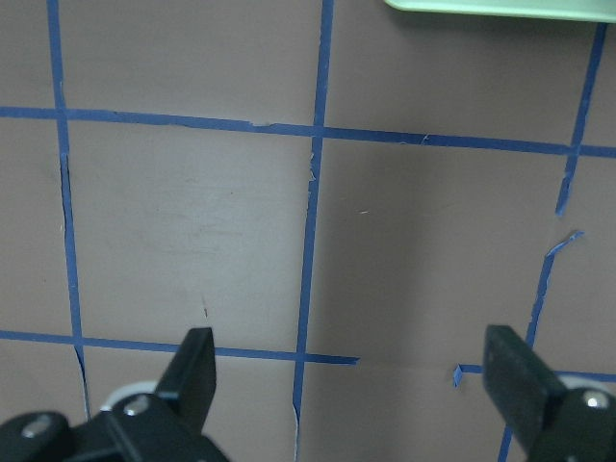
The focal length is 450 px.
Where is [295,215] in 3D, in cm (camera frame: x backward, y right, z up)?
(-43.7, -1.9, 1.4)

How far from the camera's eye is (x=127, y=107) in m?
0.41

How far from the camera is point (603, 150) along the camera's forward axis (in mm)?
418

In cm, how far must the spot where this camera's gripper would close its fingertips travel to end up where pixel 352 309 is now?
30.9

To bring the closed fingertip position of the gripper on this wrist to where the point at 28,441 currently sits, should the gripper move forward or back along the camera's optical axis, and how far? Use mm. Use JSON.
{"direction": "back", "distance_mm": 72}

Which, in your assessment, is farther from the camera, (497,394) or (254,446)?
(254,446)

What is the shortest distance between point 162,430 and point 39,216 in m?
0.43

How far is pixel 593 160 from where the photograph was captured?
1.379 ft

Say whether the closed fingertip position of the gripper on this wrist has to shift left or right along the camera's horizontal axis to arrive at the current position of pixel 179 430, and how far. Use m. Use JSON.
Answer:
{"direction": "left", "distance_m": 0.038}

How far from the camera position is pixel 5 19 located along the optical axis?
1.288 ft

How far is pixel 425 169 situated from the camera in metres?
0.42

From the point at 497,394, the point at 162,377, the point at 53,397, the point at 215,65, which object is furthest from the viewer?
the point at 53,397

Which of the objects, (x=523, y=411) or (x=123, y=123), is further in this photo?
(x=123, y=123)

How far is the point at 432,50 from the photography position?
39.6cm

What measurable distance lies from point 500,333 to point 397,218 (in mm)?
307

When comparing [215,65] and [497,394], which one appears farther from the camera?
[215,65]

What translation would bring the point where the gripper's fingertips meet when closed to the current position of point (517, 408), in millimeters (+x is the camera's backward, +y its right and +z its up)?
(39, 42, -9)

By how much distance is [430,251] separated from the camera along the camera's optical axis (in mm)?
446

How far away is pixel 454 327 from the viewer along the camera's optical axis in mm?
469

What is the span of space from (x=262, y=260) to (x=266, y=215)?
0.154 feet

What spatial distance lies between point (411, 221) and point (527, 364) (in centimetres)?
32.7

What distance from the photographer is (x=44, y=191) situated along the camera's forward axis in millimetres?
434

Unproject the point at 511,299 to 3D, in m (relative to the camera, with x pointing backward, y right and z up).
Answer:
(-0.460, 0.200, -0.072)

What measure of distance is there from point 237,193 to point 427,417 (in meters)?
0.32

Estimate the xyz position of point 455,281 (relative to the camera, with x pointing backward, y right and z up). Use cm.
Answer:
(-45.5, 14.1, -5.3)

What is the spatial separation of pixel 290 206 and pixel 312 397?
21.5 cm

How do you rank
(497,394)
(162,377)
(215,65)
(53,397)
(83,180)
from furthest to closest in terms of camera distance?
(53,397)
(83,180)
(215,65)
(497,394)
(162,377)
